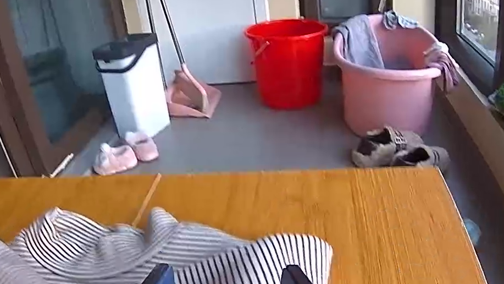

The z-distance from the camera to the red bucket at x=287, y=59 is 1.54 m.
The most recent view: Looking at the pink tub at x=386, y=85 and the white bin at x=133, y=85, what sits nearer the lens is the pink tub.
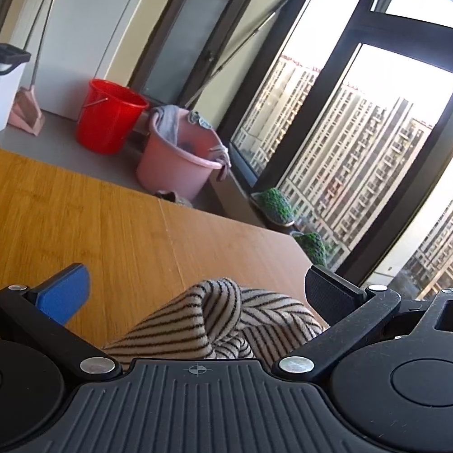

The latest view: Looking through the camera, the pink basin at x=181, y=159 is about 1.52 m away.
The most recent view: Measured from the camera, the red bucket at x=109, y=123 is 1.65 m away.
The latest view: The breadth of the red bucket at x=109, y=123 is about 0.29 m.
